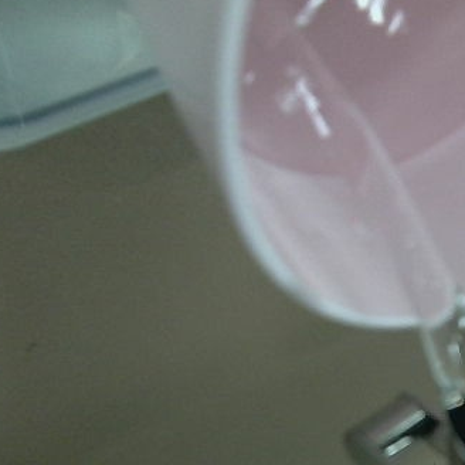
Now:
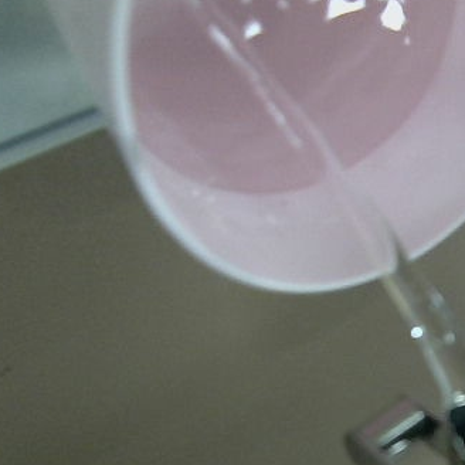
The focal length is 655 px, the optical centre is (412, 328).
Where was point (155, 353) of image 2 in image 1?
[188, 331]
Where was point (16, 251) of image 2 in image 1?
[47, 221]
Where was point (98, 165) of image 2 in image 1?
[139, 130]
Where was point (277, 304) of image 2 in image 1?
hidden
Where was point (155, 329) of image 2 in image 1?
[190, 306]
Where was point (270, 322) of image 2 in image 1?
hidden
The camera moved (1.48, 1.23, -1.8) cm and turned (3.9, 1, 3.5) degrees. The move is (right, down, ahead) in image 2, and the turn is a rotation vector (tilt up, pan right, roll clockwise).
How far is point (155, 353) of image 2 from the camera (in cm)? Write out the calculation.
Match in image 1: (188, 331)
Lens distortion: small
Without the rotation = (188, 331) rotated by (-3.9, -1, -3.5) degrees = (176, 390)
Shift in y = 390 - 353 = 37 px
Pixels from centre = 390 - 328 = 62 px
Depth = (focal length · move down - pixels from centre · move ahead) / shift = (655 · 1.23 - 62 · (-1.8)) / 37 = (805.65 - (-111.6)) / 37 = 917.25 / 37 = 24.8 cm
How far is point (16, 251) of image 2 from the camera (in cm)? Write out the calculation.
Match in image 1: (47, 221)
Lens distortion: small
Without the rotation = (47, 221) rotated by (-3.9, -1, -3.5) degrees = (30, 288)
Shift in y = 288 - 251 = 37 px
Pixels from centre = 288 - 328 = -40 px
Depth = (focal length · move down - pixels from centre · move ahead) / shift = (655 · 1.23 - (-40) · (-1.8)) / 37 = (805.65 - 72) / 37 = 733.65 / 37 = 19.8 cm
